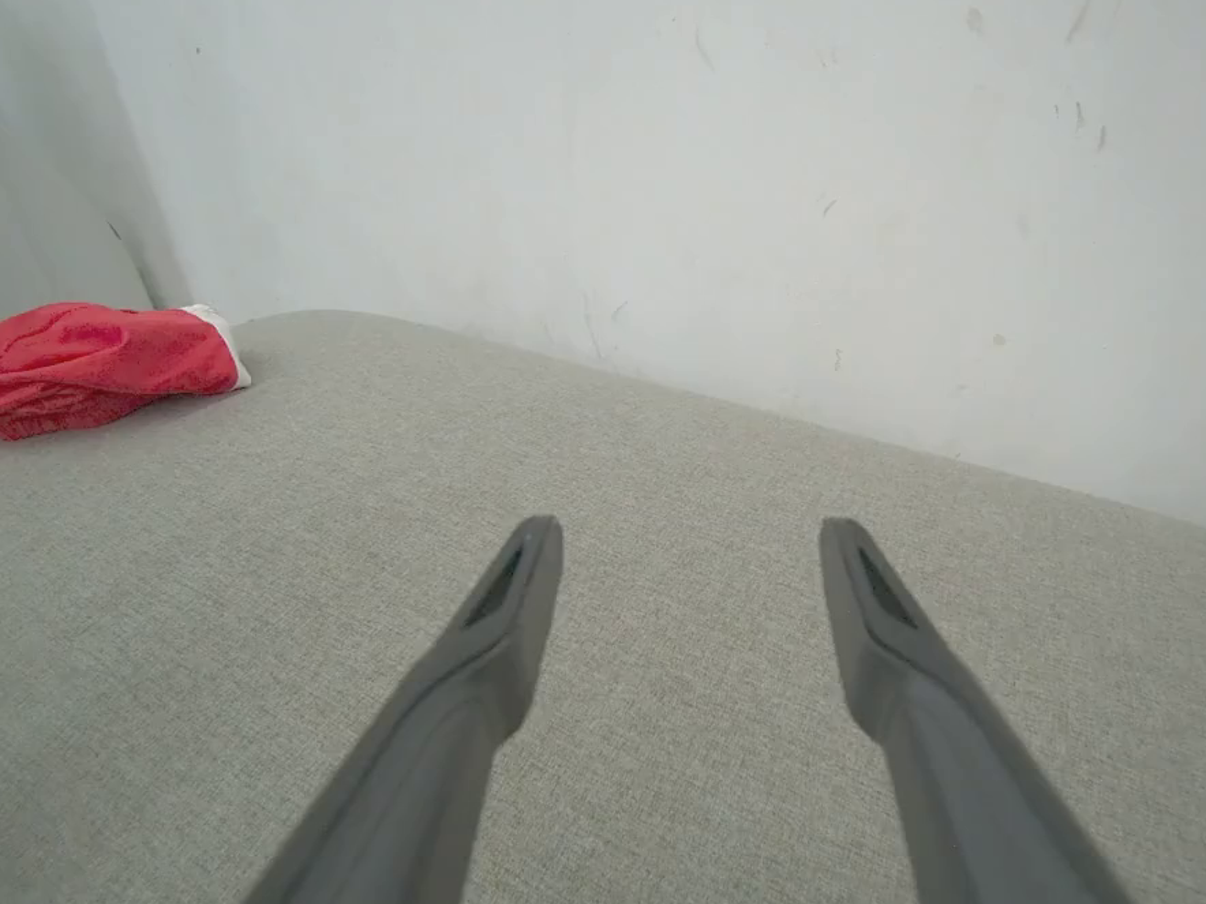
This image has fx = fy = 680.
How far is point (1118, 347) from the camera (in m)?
0.498
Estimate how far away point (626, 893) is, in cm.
20.4
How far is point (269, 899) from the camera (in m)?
0.054
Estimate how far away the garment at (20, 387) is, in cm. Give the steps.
True size ≈ 7.2 cm
Opposite edges: (0, 321), (35, 435)
Size in the image = √((35 − 0)² + (435 − 321)²) = 119 px
Distance = focal length × true size ÷ size in the image = 680 × 7.2 ÷ 119 = 41.1 cm
